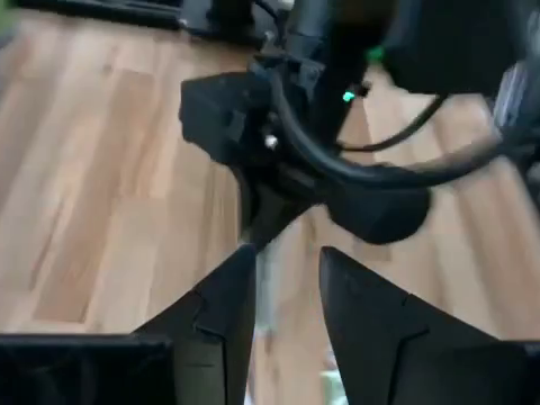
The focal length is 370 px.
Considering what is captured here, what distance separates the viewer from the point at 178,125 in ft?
1.297

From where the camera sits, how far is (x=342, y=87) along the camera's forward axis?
0.699 feet

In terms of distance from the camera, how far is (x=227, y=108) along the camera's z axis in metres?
0.178

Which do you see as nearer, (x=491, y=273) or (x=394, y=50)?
(x=394, y=50)

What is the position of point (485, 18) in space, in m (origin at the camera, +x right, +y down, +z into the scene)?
(0.084, -0.072, 0.145)

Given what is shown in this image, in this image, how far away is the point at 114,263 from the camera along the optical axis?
299 millimetres

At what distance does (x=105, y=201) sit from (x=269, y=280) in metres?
0.166

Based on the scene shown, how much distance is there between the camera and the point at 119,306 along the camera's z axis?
0.282 metres

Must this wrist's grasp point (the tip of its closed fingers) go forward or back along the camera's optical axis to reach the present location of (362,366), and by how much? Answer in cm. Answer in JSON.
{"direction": "back", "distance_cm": 3.4}

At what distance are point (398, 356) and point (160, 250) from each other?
280 millimetres

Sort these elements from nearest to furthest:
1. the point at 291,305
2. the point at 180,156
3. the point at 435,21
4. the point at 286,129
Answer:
the point at 435,21
the point at 286,129
the point at 291,305
the point at 180,156

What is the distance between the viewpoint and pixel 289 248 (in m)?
0.339

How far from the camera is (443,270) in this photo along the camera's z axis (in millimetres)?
358

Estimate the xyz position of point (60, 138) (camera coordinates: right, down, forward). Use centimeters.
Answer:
(-21.0, -6.4, 35.6)

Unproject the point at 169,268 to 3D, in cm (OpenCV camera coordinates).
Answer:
(-8.6, 5.6, 30.7)

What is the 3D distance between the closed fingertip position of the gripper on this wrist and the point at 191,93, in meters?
0.122

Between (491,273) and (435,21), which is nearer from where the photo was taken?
(435,21)

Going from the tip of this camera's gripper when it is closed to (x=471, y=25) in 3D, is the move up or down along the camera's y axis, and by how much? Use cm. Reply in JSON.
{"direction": "up", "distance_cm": 9.0}

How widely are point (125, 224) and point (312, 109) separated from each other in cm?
20.3

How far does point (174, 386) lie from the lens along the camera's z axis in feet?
0.114

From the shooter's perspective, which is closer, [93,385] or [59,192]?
[93,385]

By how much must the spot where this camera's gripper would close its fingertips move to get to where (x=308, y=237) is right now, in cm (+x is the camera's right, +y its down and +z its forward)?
(3.0, 1.4, 23.9)

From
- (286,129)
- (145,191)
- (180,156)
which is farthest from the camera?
(180,156)

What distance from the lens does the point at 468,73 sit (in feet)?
0.521

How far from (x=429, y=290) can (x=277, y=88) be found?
0.827 feet

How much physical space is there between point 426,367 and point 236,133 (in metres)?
0.144

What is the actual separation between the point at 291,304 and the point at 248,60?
0.324 metres
